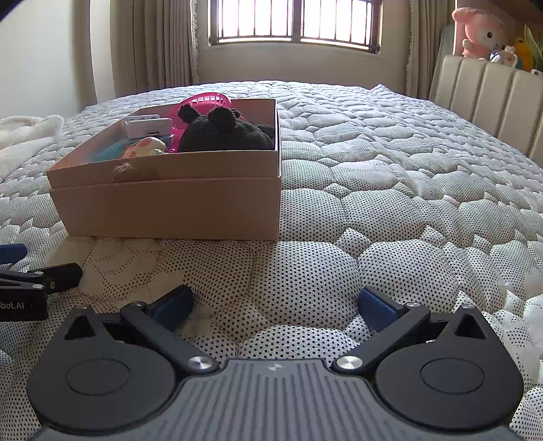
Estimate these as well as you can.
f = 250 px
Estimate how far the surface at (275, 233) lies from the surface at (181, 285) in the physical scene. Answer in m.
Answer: 0.07 m
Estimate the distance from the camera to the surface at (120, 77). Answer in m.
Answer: 1.39 m
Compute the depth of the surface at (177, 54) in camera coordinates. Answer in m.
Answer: 1.48 m
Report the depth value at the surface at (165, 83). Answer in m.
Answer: 1.60 m
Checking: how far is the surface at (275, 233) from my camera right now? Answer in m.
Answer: 0.17 m
